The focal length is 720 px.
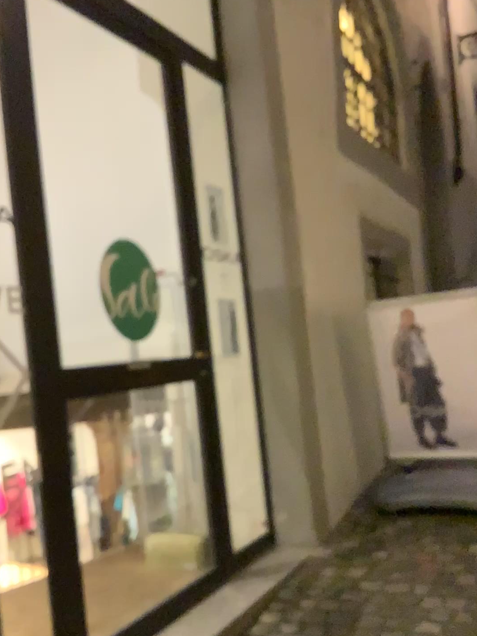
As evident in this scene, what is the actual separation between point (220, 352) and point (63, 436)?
4.69ft

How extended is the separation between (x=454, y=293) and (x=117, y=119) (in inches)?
95.0

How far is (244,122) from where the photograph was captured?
3.69 meters

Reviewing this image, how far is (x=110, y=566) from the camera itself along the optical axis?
3.48 metres

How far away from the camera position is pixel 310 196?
160 inches

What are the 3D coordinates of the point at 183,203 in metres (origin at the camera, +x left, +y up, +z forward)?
(0.24, 0.52, 3.25)

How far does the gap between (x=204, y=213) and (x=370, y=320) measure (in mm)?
1104

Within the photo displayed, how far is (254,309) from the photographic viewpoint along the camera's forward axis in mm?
3636

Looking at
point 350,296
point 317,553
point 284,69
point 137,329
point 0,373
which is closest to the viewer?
point 0,373

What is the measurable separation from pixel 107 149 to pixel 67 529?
118 inches

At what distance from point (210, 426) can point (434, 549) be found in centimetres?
117

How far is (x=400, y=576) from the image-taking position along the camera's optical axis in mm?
3010

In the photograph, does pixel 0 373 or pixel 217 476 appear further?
pixel 217 476

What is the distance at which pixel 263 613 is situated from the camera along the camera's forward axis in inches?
111

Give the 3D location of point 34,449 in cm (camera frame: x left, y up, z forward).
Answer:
(63, -40, 220)

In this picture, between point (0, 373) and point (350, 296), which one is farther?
point (350, 296)

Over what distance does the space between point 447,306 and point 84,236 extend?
240cm

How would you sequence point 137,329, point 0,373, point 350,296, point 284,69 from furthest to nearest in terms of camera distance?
point 350,296 → point 284,69 → point 137,329 → point 0,373

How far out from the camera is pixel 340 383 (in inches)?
170

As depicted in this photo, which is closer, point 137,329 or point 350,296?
point 137,329

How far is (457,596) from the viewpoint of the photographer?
2.76 m

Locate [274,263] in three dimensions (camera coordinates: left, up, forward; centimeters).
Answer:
(-18, 28, 364)

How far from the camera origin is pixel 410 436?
13.2 ft
